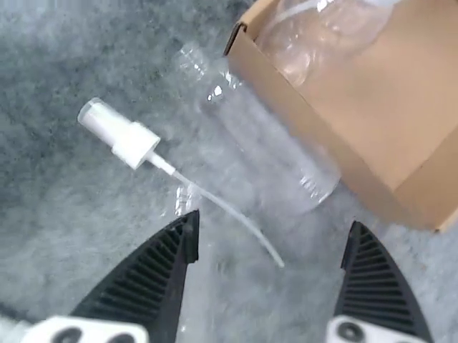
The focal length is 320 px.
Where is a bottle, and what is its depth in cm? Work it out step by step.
Pixel: (295, 179)
Endpoints: (184, 77), (321, 201)
Apparent size = √((321 - 184)² + (201 - 77)²) = 185 px
True size ≈ 12.3 cm
Distance = focal length × true size / apparent size = 320 × 12.3 / 185 = 21.3 cm
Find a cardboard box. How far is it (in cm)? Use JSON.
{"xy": [382, 110], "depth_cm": 22.4}
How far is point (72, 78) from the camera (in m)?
0.196
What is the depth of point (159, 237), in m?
0.114
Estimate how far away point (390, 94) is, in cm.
22.4
